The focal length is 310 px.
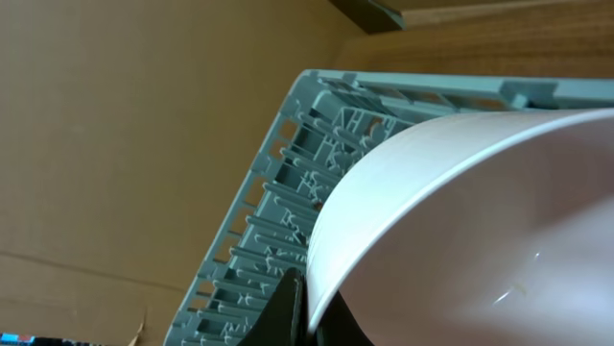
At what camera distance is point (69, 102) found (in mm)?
487

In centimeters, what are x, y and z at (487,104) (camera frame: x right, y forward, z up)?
(11.9, 20.6, 4.6)

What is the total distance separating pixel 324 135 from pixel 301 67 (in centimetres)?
20.0

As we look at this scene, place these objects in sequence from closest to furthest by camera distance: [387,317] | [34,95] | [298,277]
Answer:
1. [298,277]
2. [387,317]
3. [34,95]

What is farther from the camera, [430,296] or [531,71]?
[531,71]

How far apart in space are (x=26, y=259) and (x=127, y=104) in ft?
1.025

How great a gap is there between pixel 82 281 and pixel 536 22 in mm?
763

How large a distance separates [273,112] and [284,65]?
0.302ft

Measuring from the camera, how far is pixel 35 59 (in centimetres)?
45.7

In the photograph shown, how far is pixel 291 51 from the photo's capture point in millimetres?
600

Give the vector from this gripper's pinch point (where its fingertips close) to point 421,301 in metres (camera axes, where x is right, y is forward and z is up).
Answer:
(0.051, 0.042, -0.023)

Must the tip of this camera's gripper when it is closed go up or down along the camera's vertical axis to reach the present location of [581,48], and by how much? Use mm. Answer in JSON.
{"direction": "up", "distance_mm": 135}

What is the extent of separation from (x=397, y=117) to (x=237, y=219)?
0.279 meters

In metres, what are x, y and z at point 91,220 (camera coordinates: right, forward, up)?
(-0.380, 0.543, -0.082)

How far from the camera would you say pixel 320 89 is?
45.8 cm

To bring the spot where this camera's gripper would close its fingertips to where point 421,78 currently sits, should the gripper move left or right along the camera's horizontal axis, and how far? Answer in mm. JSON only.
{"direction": "right", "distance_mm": 88}

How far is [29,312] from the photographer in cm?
54.2

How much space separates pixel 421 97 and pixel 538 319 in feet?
0.622

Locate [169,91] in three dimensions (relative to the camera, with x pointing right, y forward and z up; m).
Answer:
(-0.240, 0.537, 0.141)

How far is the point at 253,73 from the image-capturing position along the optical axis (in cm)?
58.4

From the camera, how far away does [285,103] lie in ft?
1.511

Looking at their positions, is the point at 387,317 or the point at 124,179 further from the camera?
the point at 124,179

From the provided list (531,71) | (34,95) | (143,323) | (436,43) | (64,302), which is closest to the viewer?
(531,71)

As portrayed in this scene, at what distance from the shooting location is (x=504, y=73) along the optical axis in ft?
0.987

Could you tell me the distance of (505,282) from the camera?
134mm

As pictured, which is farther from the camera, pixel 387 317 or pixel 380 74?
pixel 380 74

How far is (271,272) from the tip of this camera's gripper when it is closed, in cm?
38.0
